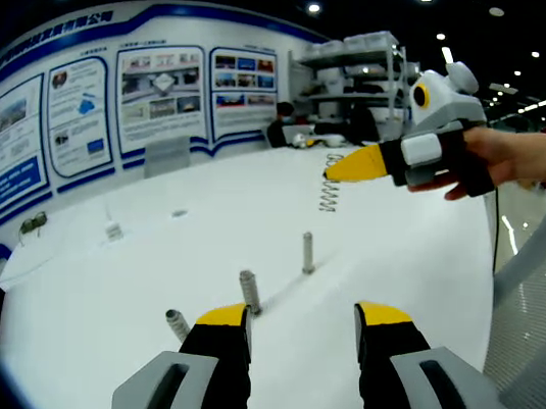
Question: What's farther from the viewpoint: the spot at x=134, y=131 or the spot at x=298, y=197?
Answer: spot at x=134, y=131

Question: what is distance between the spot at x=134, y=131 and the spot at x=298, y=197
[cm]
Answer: 193.9

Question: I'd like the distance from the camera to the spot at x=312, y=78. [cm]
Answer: 295.1

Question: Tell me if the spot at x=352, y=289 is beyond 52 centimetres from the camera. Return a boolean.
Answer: false

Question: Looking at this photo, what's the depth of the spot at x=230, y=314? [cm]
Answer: 9.2

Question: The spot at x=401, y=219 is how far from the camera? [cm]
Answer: 37.8

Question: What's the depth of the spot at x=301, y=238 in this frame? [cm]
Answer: 35.8

